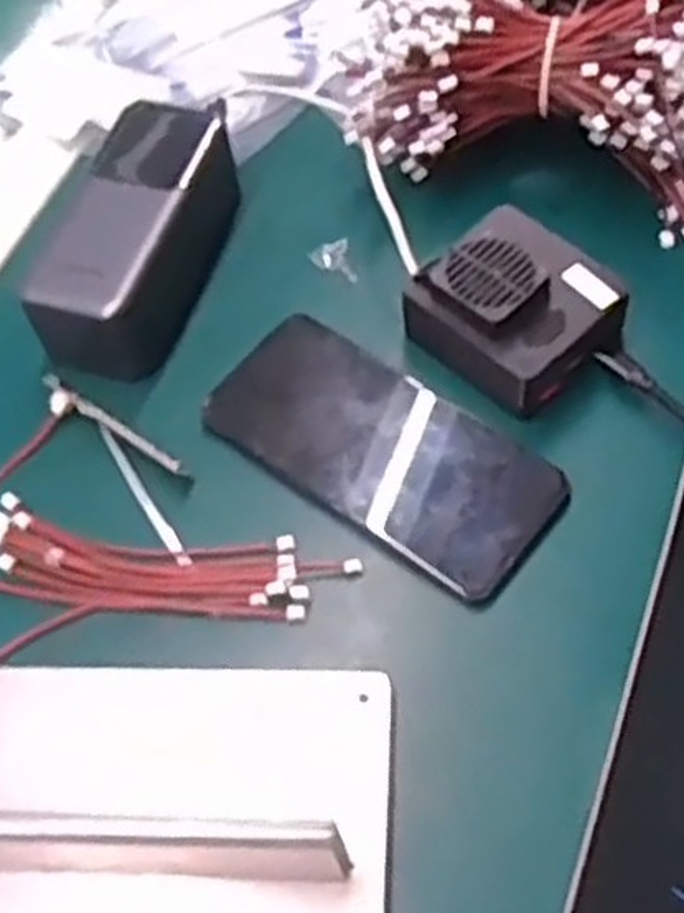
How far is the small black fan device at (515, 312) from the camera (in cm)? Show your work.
Edges: (459, 237), (616, 350)
Physical size across the line of sight ≈ 8.6 cm
Apparent size = sqrt((616 - 459)^2 + (350 - 237)^2) = 193 px
Focal length ≈ 1090 px
Depth = focal length * physical size / apparent size = 1090 * 8.6 / 193 = 48.6 cm
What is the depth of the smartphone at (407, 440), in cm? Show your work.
Edges: (244, 358), (532, 547)
Physical size across the line of sight ≈ 14.9 cm
Apparent size = sqrt((532 - 244)^2 + (547 - 358)^2) = 344 px
Depth = focal length * physical size / apparent size = 1090 * 14.9 / 344 = 47.2 cm
